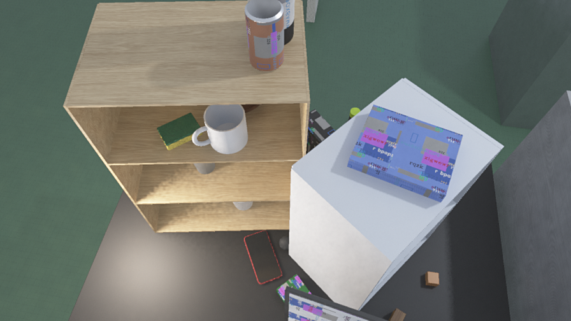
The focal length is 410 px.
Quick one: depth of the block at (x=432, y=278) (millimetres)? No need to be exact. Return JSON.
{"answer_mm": 1142}
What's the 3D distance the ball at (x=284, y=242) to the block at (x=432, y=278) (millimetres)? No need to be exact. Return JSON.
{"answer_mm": 428}
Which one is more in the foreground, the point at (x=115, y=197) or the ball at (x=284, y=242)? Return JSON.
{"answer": "ball at (x=284, y=242)"}
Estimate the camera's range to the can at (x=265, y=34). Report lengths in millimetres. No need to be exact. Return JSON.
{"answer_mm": 688}
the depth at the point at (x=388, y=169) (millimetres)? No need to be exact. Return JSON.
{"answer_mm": 744}
